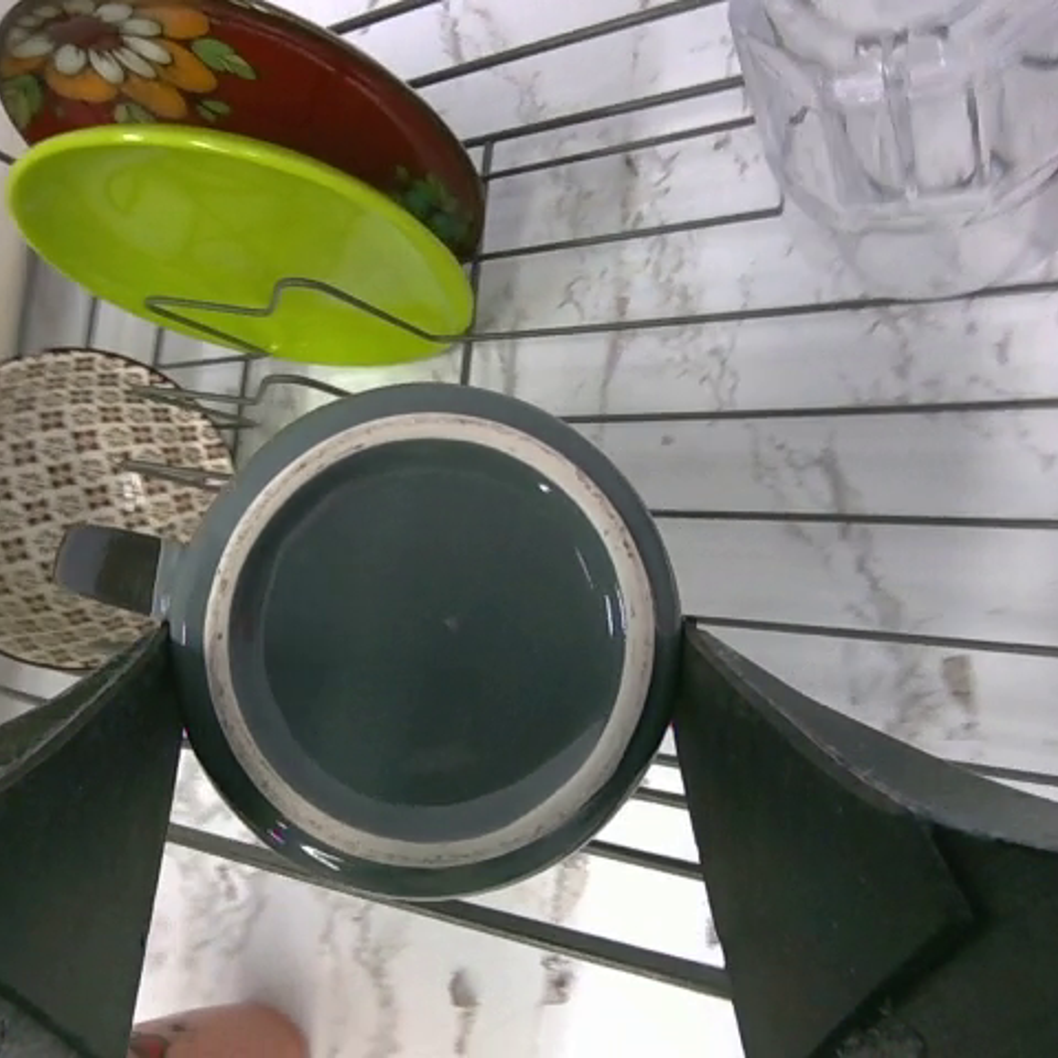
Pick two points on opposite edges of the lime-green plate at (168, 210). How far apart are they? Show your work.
Physical size: about 14.0 cm
Opposite edges: (9, 187), (470, 296)
Size in pixels = sqrt((470 - 9)^2 + (296 - 187)^2) = 474 px
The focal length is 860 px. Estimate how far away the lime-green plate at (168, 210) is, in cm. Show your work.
Distance = focal length * physical size / size in pixels = 860 * 14.0 / 474 = 25.4 cm
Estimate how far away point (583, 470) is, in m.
0.133
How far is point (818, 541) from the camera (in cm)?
25.3
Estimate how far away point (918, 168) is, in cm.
17.6
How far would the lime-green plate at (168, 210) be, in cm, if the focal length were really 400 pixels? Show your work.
Distance = focal length * physical size / size in pixels = 400 * 14.0 / 474 = 11.8 cm
